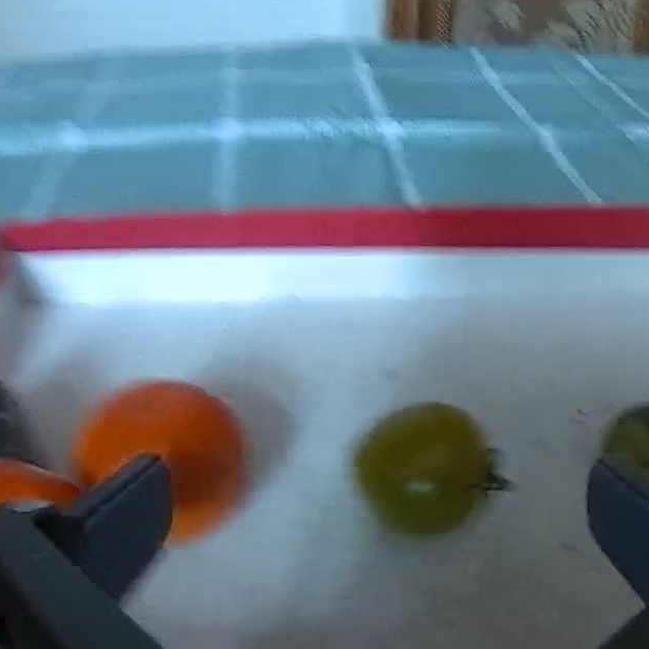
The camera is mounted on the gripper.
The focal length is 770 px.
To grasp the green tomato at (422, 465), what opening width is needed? 3.2 centimeters.
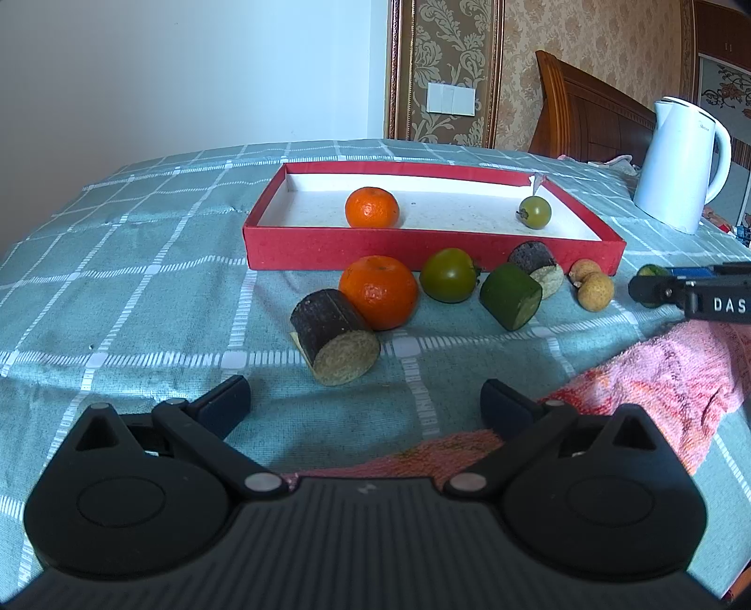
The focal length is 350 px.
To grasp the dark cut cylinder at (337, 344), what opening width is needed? 3.1 centimeters.
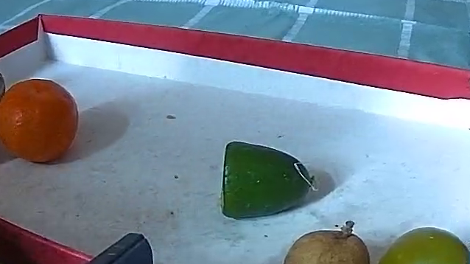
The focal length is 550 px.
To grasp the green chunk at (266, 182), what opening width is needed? 4.0 centimeters.
